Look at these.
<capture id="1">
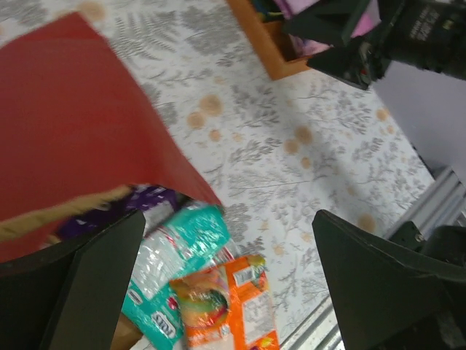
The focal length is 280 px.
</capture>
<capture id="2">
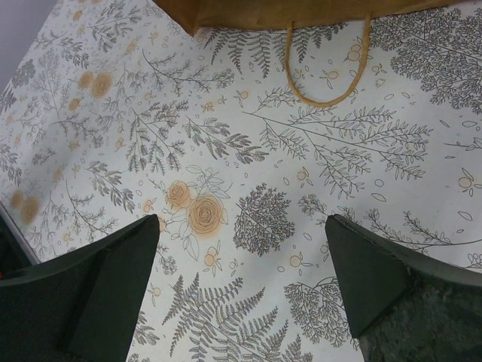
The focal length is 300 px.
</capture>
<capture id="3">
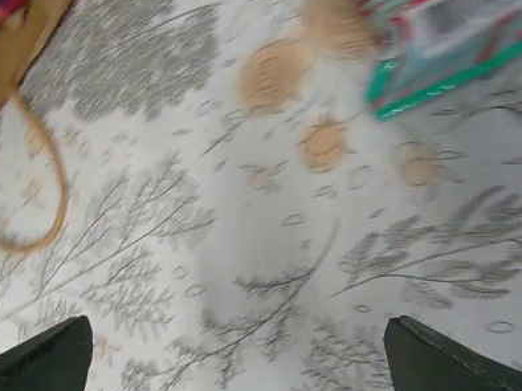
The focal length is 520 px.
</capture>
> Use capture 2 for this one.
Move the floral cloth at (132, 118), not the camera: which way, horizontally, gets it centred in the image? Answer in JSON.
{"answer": "right"}
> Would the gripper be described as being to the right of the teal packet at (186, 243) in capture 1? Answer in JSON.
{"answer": true}
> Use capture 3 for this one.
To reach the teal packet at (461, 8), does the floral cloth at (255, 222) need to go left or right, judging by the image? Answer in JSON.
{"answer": "right"}
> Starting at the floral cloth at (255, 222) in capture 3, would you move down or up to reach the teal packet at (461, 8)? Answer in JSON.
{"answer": "up"}
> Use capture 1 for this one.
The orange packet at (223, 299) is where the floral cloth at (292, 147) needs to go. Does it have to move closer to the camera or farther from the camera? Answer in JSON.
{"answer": "closer"}
